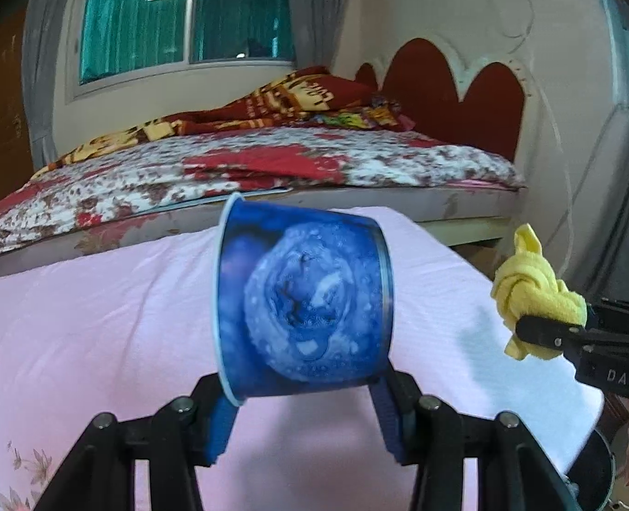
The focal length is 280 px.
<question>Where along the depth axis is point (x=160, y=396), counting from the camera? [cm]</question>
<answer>19.4 cm</answer>
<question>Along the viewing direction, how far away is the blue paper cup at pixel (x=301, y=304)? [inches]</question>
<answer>3.0 in</answer>
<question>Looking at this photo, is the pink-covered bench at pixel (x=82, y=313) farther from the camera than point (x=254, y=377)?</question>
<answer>yes</answer>
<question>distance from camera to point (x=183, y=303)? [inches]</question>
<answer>11.7 in</answer>
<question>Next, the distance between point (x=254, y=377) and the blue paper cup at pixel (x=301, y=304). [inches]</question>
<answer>1.0 in</answer>
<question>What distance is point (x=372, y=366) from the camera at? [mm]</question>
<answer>85 mm</answer>
